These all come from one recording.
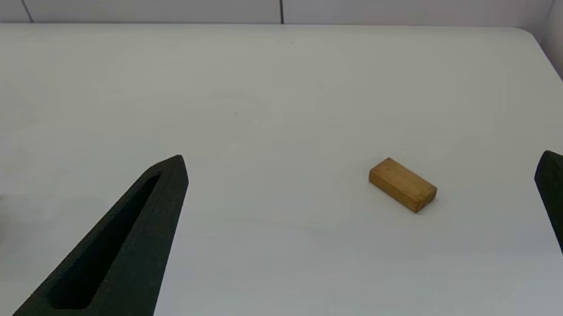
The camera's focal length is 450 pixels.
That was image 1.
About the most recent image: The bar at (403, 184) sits 0.387 metres from the camera.
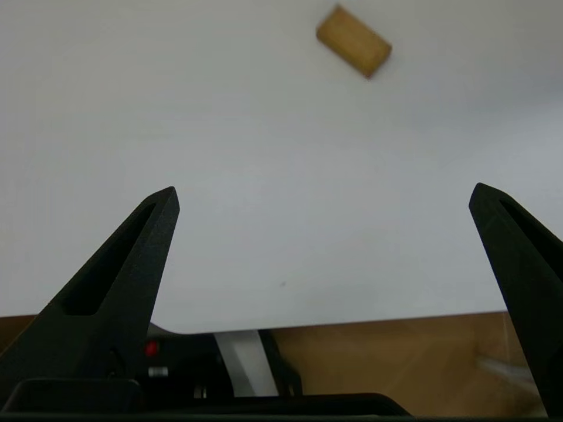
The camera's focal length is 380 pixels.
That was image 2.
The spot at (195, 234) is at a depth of 0.307 metres.
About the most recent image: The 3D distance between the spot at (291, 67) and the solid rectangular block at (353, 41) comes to 0.055 metres.
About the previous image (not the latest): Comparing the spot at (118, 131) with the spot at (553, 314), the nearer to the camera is the spot at (553, 314).
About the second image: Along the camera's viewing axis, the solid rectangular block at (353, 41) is 0.308 metres out.
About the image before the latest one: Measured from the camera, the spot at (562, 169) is 0.103 metres away.
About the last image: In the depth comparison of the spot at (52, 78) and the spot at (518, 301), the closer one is the spot at (518, 301).
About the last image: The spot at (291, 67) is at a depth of 0.321 metres.
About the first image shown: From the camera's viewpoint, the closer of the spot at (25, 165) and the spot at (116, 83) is the spot at (25, 165).
